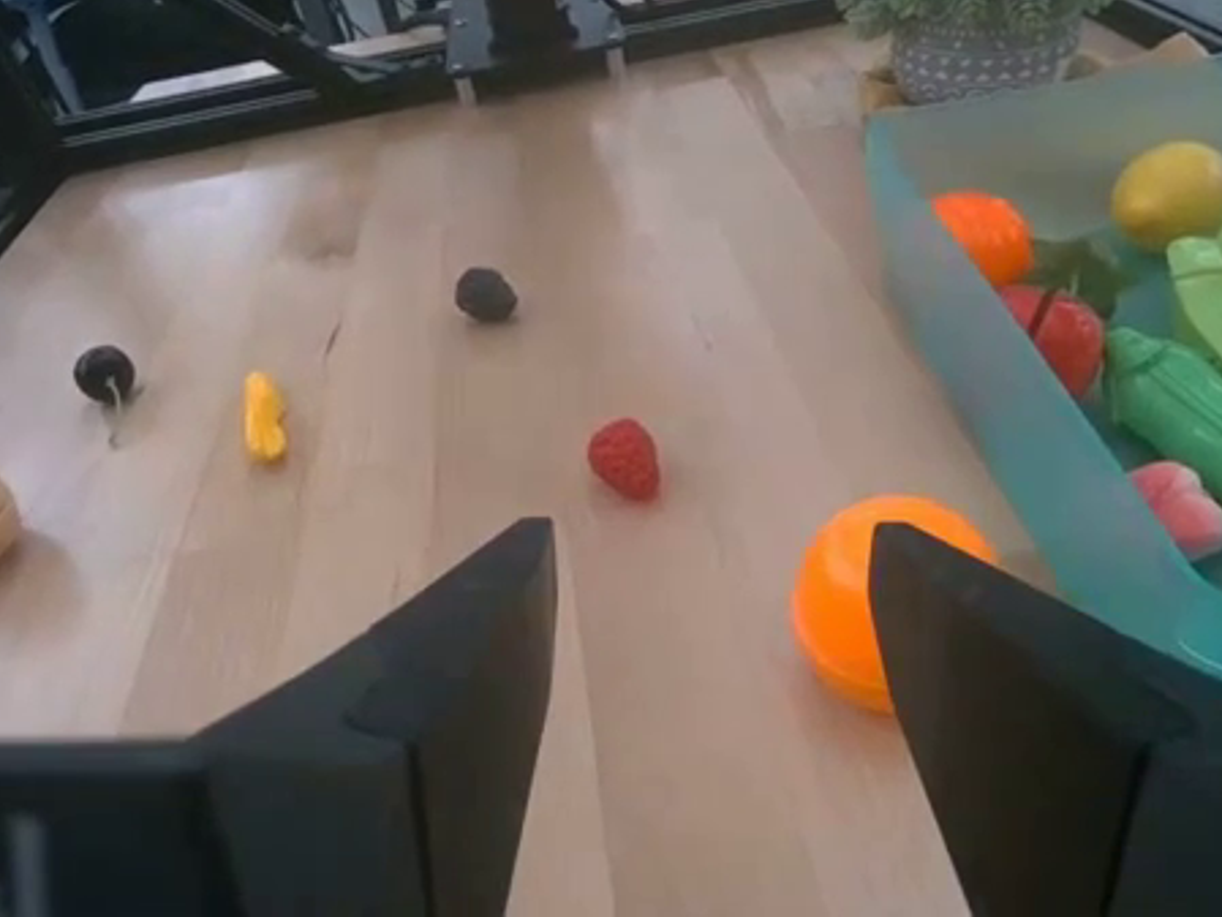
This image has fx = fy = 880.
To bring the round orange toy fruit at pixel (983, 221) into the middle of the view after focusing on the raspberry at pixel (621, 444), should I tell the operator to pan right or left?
Right
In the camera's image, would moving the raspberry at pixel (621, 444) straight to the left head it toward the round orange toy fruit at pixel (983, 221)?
No
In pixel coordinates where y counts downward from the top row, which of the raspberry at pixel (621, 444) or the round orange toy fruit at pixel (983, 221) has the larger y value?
The raspberry
